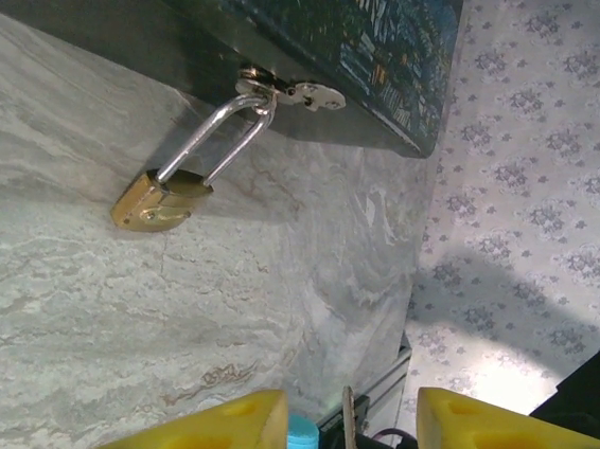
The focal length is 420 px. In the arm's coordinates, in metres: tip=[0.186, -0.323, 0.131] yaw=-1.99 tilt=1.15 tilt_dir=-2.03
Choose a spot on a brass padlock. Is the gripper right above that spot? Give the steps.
Brass padlock: at (158, 201)
Where the gripper would land: (27, 294)
Offset right in the picture: about 0.041 m
Offset up in the picture: about 0.021 m
Picture right, in the arm's axes = (cos(yaw), sin(yaw)) = (cos(-1.99), sin(-1.99)) = (-0.407, -0.913)
Picture up, in the arm's axes = (-sin(yaw), cos(yaw)) = (0.913, -0.407)
Move = offset right * picture right + offset up * picture up = 0.041 * (-0.407, -0.913) + 0.021 * (0.913, -0.407) = (0.002, -0.046) m
Target = tip + move = (0.186, -0.323) + (0.002, -0.046) = (0.188, -0.369) m
Distance to move = sqrt(0.002^2 + (-0.046)^2) = 0.046 m
Lined up (within 0.02 m)? 0.046 >= 0.02, so no
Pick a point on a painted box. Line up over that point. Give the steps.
Painted box: at (360, 52)
Where the gripper would land: (27, 294)
Offset right in the picture: about 0.074 m
Offset up in the picture: about 0.070 m
Picture right, in the arm's axes = (cos(yaw), sin(yaw)) = (cos(-1.99), sin(-1.99)) = (-0.407, -0.913)
Picture up, in the arm's axes = (-sin(yaw), cos(yaw)) = (0.913, -0.407)
Move = offset right * picture right + offset up * picture up = 0.074 * (-0.407, -0.913) + 0.070 * (0.913, -0.407) = (0.034, -0.096) m
Target = tip + move = (0.186, -0.323) + (0.034, -0.096) = (0.220, -0.419) m
Distance to move = sqrt(0.034^2 + (-0.096)^2) = 0.102 m
Lined up before moving (within 0.02 m)? 0.102 >= 0.02, so no
